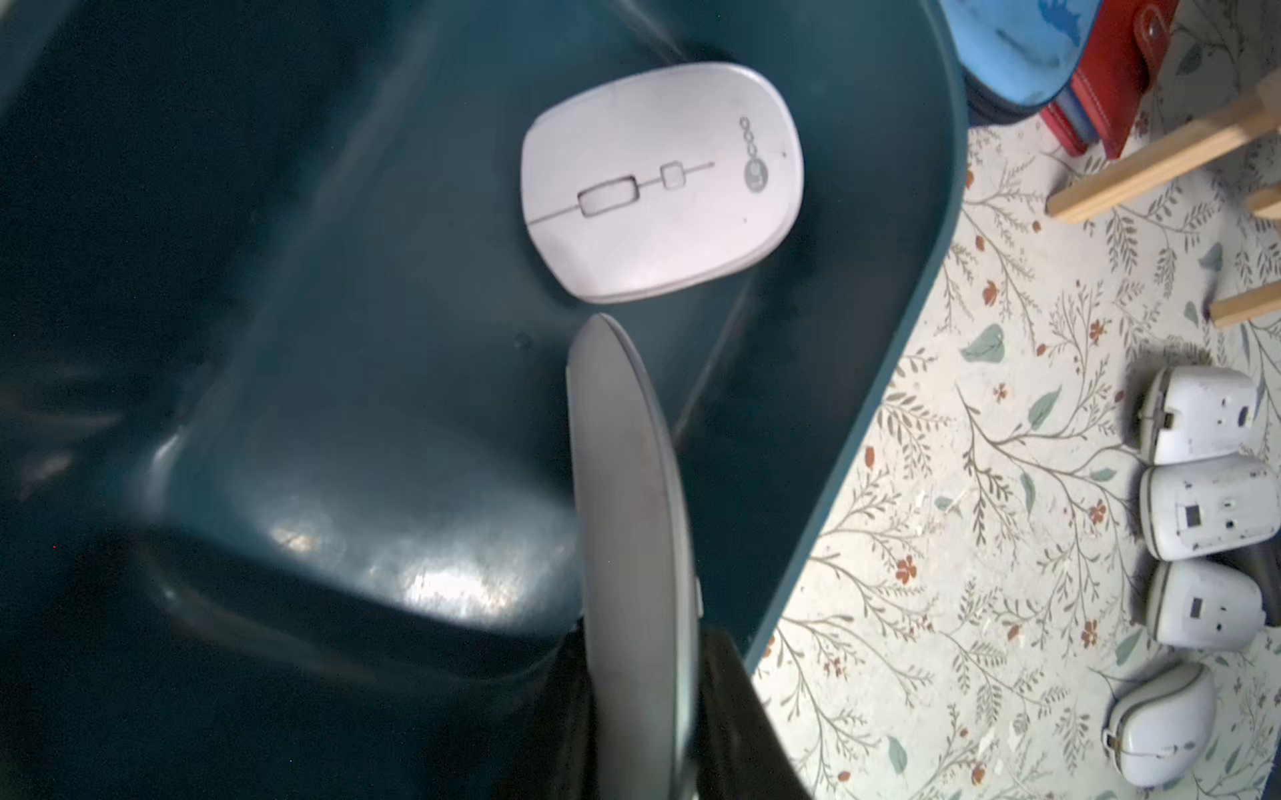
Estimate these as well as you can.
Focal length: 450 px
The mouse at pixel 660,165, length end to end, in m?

0.089 metres.

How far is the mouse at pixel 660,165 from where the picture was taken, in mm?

127 millimetres.

